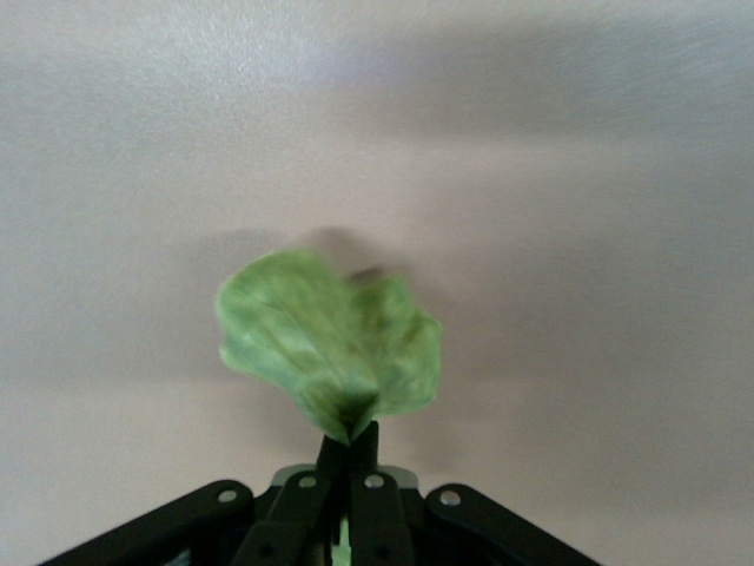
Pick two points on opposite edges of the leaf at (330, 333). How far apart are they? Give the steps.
Physical span ≈ 9.2 cm
Edge pixels: (241, 270), (429, 403)
Apparent span = sqrt((429 - 241)^2 + (403 - 270)^2) = 230 px
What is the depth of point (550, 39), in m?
0.14
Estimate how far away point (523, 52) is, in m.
0.15
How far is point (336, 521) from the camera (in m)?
0.13
